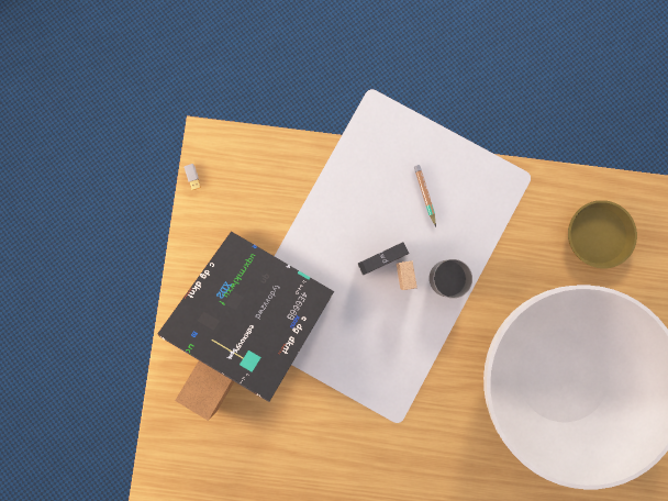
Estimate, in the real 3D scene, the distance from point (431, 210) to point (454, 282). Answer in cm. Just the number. 10.8
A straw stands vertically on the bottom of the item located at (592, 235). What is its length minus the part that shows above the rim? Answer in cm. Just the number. 1.5
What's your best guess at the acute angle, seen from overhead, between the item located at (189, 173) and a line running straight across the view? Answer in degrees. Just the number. 71
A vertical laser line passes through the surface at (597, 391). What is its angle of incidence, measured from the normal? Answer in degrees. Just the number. 0
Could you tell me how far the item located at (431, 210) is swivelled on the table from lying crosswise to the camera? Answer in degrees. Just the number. 73
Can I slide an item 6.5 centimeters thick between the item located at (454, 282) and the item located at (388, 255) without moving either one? No
